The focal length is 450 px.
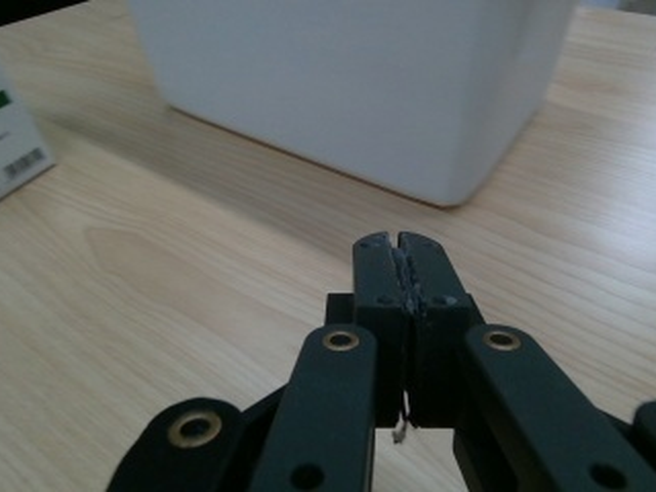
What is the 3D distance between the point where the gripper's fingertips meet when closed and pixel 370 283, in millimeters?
30

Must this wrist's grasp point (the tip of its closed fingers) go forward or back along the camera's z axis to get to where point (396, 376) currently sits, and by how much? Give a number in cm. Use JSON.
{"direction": "back", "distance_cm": 3.5}

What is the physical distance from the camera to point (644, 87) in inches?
11.77

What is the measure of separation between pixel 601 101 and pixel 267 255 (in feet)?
0.815

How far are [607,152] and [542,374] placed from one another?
0.236 m

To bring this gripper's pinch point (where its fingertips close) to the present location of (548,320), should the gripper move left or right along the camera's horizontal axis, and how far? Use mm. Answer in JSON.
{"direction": "right", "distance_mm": 68}

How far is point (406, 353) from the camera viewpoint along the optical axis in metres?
0.078

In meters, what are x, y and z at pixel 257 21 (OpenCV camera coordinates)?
(-0.032, -0.102, 0.204)

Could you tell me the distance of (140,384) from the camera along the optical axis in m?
0.158

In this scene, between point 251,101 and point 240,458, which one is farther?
point 251,101

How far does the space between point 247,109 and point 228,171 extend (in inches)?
1.40

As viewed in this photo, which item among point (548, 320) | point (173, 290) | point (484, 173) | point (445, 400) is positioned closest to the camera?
point (445, 400)

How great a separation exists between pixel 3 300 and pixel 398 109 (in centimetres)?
18.1

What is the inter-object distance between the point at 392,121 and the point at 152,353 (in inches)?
5.27

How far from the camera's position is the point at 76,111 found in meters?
0.307

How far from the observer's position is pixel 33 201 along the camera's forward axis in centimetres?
23.7

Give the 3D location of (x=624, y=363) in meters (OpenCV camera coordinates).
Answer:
(0.105, 0.042, 0.151)

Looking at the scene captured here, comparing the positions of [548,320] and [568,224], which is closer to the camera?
[548,320]

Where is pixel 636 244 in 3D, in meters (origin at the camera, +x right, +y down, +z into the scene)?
(0.140, 0.000, 0.192)

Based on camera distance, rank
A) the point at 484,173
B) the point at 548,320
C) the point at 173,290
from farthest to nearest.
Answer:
the point at 484,173 > the point at 173,290 > the point at 548,320

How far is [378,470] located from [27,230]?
0.195 m

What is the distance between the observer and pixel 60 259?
20.6 cm

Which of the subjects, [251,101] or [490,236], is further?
[251,101]

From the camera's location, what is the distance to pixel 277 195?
0.230 metres

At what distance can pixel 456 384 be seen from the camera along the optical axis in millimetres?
76

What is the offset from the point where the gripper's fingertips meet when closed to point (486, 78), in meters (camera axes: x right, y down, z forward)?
(0.043, -0.069, 0.052)

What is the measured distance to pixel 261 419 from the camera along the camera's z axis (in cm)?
6.2
